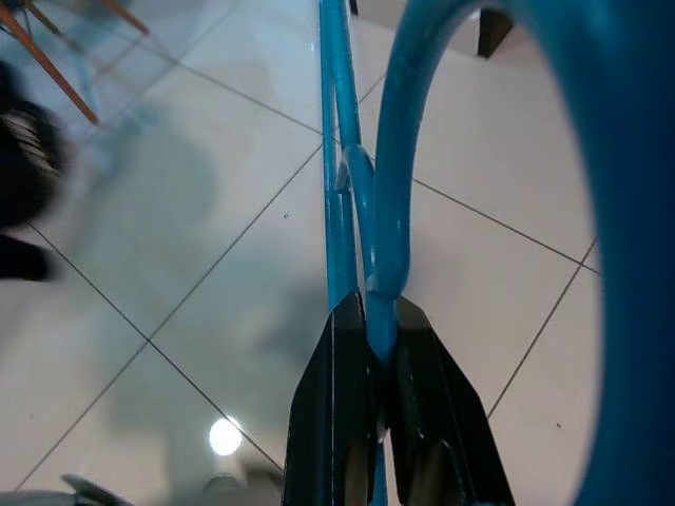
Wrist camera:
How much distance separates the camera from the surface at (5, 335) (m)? ~0.866 meters
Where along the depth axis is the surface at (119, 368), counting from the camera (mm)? ~807 millimeters
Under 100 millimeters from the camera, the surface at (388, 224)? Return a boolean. true
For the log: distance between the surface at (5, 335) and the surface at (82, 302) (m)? ~0.170 meters
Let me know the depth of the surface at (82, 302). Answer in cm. ~86.7 centimeters
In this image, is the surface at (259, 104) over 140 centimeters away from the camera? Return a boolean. false
